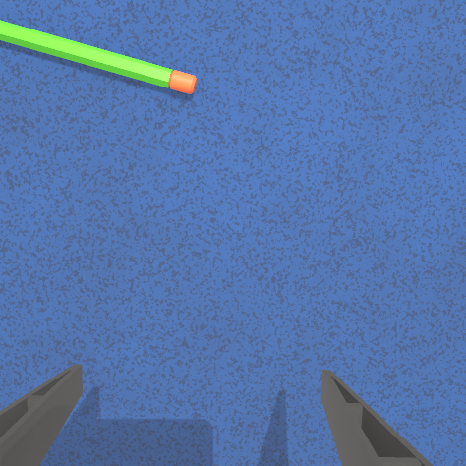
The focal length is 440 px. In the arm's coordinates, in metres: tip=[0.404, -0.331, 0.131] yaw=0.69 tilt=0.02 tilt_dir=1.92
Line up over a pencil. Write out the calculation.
Pencil: at (78, 52)
Going straight down, the gripper lands at: (210, 326)
Offset right in the picture ≈ -0.056 m
Offset up in the picture ≈ 0.116 m
Picture right, in the arm's axes = (cos(yaw), sin(yaw)) = (cos(0.69), sin(0.69)) = (0.771, 0.637)
Picture up, in the arm's axes = (-sin(yaw), cos(yaw)) = (-0.637, 0.771)
Move = offset right × picture right + offset up × picture up = -0.056 × (0.771, 0.637) + 0.116 × (-0.637, 0.771) = (-0.117, 0.054) m
Goal = tip + move = (0.404, -0.331) + (-0.117, 0.054) = (0.287, -0.277) m
Distance to move = √((-0.117)² + 0.054²) = 0.129 m
Already lined up (within 0.02 m)? 0.129 ≥ 0.02, so no
